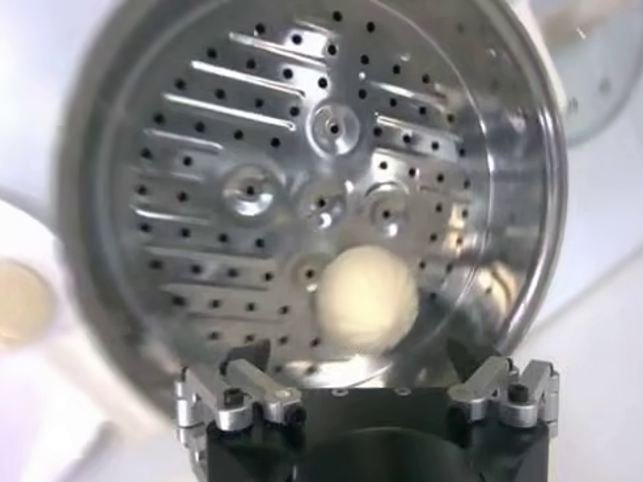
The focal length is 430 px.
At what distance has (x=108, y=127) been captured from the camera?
0.25 m

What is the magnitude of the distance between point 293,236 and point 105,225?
0.385 feet

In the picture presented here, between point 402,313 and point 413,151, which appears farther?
point 413,151

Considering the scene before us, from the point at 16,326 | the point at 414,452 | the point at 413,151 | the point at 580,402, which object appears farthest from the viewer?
the point at 580,402

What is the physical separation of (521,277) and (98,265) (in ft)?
0.88

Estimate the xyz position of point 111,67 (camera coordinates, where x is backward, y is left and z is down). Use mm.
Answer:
(-214, 101, -84)

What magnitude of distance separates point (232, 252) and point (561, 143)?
0.749ft

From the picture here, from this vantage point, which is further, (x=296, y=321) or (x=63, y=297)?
(x=63, y=297)

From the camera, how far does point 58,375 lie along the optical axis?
0.41 metres

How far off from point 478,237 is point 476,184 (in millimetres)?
42

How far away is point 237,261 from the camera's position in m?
0.30

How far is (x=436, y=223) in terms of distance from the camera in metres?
0.33

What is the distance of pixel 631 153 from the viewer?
1.737 ft

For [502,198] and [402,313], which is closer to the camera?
[402,313]

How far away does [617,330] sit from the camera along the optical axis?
49.8 centimetres

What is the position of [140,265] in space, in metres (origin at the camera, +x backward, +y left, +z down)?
(-0.279, 0.115, 0.016)

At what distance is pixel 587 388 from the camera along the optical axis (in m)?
0.46

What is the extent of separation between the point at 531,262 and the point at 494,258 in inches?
1.31

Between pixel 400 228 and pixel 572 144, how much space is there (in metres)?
0.32

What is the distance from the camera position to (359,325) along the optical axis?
0.28 metres

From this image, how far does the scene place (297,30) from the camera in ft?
0.94

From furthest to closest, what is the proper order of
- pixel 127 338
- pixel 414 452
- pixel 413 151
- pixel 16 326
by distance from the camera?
1. pixel 16 326
2. pixel 413 151
3. pixel 127 338
4. pixel 414 452

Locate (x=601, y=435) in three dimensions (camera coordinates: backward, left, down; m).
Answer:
(-0.404, -0.276, 0.191)
